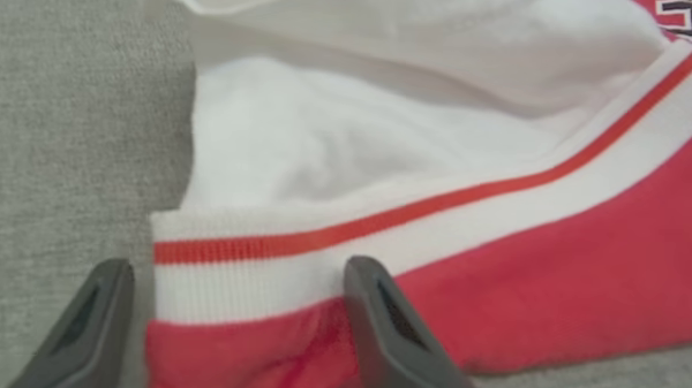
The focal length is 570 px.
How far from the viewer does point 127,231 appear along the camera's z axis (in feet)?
0.359

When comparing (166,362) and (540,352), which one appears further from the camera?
(540,352)

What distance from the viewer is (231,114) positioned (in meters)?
0.124

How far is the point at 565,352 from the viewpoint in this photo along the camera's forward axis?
114 mm

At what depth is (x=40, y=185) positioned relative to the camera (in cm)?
11.3

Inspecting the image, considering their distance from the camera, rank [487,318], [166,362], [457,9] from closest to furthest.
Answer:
[166,362] < [487,318] < [457,9]

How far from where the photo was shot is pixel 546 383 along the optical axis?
0.367 ft

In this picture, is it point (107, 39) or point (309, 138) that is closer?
point (309, 138)

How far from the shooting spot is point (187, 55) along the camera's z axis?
0.525ft

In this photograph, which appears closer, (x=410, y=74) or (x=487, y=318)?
(x=487, y=318)

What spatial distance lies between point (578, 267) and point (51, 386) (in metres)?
0.108

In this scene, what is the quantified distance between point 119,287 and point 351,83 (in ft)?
0.256

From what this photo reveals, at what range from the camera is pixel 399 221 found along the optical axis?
0.121 metres

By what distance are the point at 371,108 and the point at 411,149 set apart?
0.046ft

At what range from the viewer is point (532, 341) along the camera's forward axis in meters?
0.112

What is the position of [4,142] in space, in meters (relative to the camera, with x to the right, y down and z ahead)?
(-0.079, -0.013, 0.121)

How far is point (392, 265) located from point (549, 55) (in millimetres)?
75

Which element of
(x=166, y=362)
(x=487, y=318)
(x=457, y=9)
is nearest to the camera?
(x=166, y=362)

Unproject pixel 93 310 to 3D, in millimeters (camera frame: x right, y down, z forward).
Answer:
(-41, 19, 83)

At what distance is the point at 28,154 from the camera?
11.9cm

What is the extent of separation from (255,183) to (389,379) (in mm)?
50

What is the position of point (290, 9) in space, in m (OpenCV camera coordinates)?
(-0.013, -0.042, 0.134)
